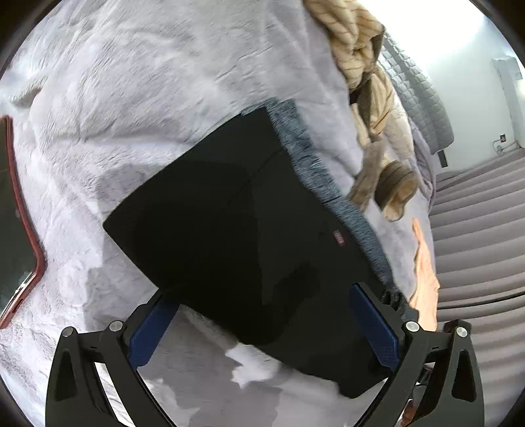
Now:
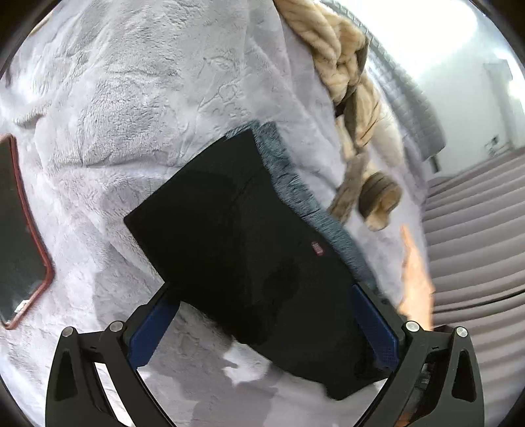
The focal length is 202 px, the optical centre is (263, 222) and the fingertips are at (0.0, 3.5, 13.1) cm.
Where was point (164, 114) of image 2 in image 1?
[177, 80]
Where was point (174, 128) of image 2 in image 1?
[188, 97]
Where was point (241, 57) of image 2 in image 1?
[261, 31]
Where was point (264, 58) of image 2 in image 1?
[285, 34]
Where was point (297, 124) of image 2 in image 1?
[318, 104]
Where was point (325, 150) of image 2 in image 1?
[345, 134]
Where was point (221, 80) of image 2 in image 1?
[240, 52]
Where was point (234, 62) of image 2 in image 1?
[254, 34]
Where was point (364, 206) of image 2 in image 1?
[381, 195]
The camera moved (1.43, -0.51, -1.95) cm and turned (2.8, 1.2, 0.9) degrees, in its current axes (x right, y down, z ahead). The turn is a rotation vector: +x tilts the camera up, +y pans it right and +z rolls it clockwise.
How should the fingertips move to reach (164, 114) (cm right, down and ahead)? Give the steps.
In image 1: (177, 80)
Lens distortion: too large to triangulate
Depth by eye: about 11.6 cm
Right of the camera: about -7.1 cm
Down from the camera: about -7.7 cm
From the fingertips = (right, down, depth) - fingertips = (-7.1, -7.7, 11.6) - (0.0, 3.5, 13.1) = (-7.1, -11.2, -1.5) cm
Between the fingers? no
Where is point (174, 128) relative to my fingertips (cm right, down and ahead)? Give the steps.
In image 1: (188, 97)
Lens distortion: too large to triangulate
Depth by eye: about 12.9 cm
Right of the camera: about -6.7 cm
Down from the camera: about -7.1 cm
From the fingertips = (right, down, depth) - fingertips = (-6.7, -7.1, 12.9) - (0.0, 3.5, 13.1) = (-6.7, -10.6, -0.2) cm
Between the fingers? no
